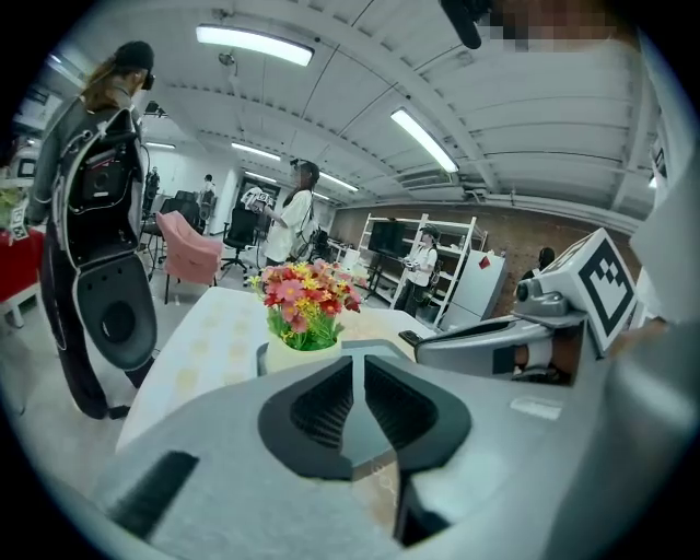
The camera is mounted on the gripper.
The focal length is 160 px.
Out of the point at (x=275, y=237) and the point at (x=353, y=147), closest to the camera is the point at (x=275, y=237).
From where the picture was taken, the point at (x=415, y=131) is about 146 cm away.
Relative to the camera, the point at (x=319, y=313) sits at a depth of 22 cm.
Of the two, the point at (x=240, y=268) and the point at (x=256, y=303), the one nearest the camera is the point at (x=256, y=303).
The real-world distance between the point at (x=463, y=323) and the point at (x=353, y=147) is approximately 358 cm.
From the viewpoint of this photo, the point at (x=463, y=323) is 208 cm away.
